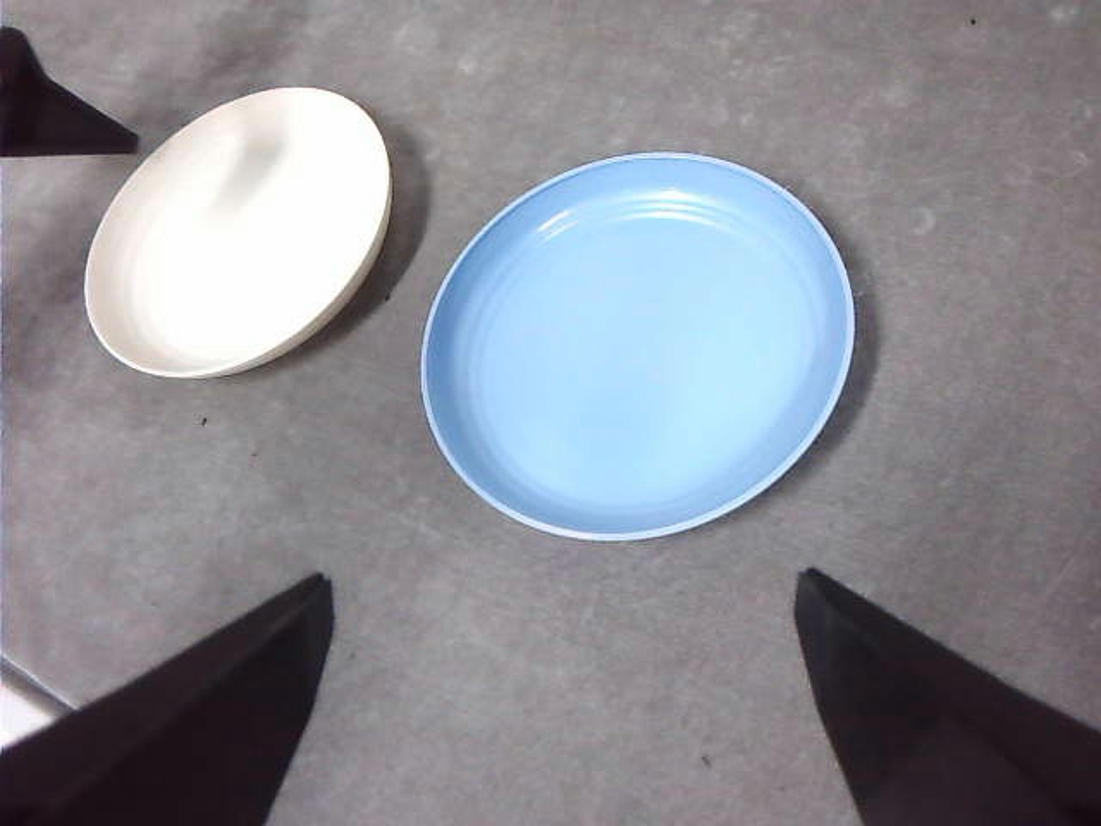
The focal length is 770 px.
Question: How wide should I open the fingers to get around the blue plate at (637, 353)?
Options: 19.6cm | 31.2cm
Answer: 19.6cm

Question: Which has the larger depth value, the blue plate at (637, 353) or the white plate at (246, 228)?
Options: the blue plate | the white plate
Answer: the white plate

